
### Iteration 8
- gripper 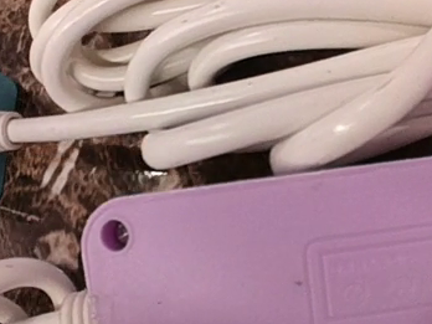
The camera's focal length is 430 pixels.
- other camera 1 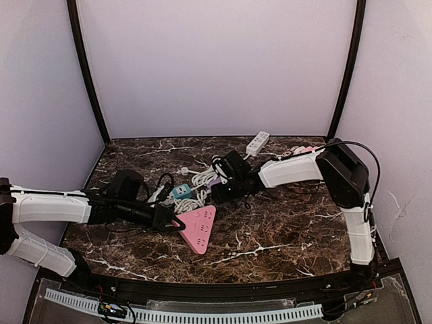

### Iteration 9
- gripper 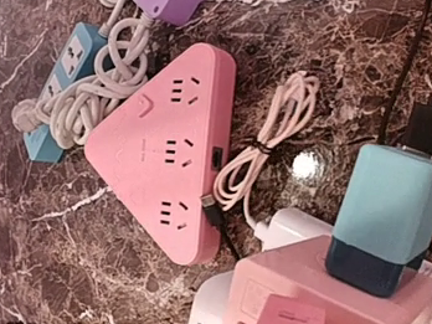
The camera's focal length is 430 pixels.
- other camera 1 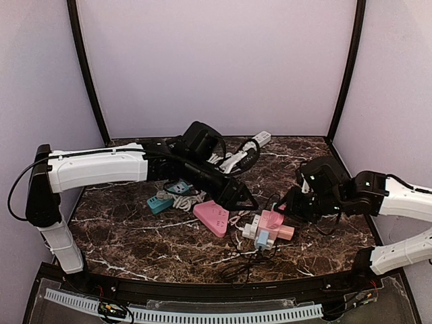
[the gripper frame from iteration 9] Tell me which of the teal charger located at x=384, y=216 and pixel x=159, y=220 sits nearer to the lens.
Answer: the teal charger located at x=384, y=216

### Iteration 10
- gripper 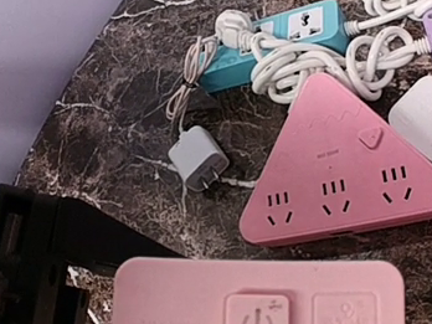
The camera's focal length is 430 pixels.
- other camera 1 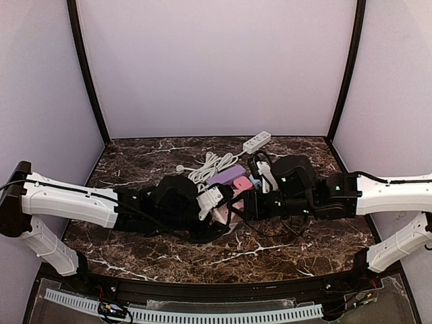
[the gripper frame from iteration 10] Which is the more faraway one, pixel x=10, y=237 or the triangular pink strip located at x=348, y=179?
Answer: the triangular pink strip located at x=348, y=179
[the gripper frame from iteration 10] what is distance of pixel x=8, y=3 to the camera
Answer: around 57.4 centimeters
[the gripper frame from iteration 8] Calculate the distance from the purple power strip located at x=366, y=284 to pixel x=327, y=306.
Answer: around 0.8 centimeters
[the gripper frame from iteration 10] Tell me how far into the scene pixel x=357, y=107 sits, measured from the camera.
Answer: around 27.6 centimeters
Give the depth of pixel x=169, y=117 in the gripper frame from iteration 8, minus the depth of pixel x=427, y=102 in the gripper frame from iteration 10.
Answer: -18.1 centimeters
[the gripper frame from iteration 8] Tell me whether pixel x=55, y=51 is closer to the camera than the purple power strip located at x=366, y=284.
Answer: nope
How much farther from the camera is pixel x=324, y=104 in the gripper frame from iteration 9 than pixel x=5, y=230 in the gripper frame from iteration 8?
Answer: 12.6 centimeters
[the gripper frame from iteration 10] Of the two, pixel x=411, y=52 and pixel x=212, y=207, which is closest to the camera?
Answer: pixel x=411, y=52
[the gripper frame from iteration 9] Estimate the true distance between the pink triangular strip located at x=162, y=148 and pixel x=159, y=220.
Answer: around 5.0 centimeters
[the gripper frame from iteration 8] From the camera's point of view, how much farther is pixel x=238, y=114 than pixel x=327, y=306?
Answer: around 2.1 centimeters
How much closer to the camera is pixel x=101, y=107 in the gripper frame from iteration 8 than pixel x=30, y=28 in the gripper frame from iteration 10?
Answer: 50.3 centimeters
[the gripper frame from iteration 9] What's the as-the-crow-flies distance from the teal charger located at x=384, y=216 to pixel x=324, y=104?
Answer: around 14.0 centimeters
